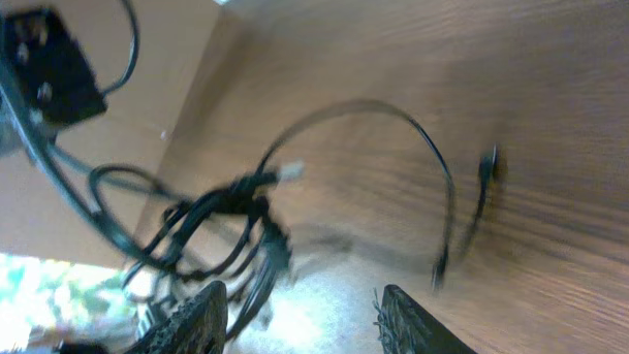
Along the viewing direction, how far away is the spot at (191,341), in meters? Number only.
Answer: 0.067
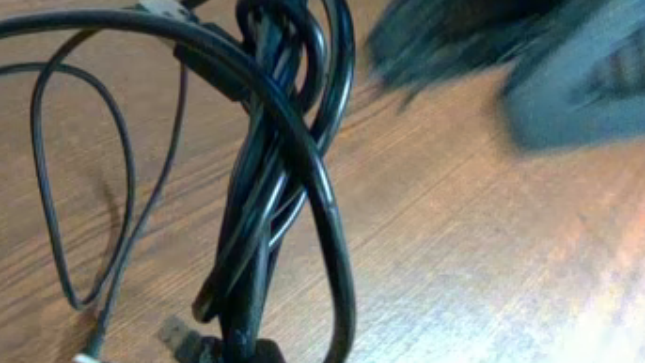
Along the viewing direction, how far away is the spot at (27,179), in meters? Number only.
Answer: 0.312
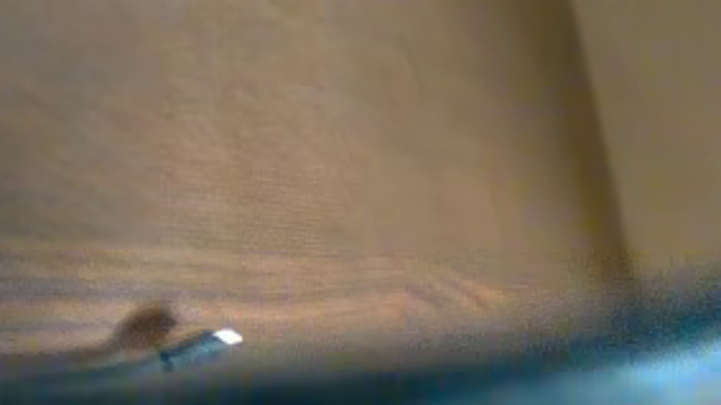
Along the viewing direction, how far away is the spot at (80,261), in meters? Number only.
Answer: 0.247
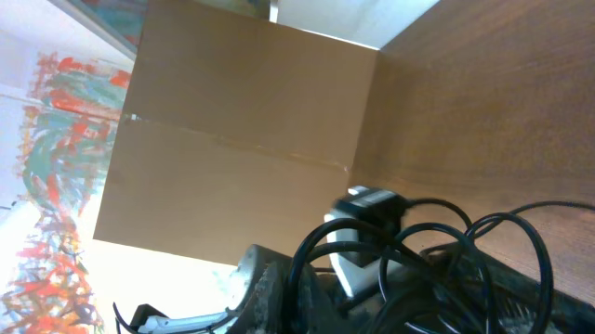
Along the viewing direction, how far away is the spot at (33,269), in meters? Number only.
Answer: 1.924
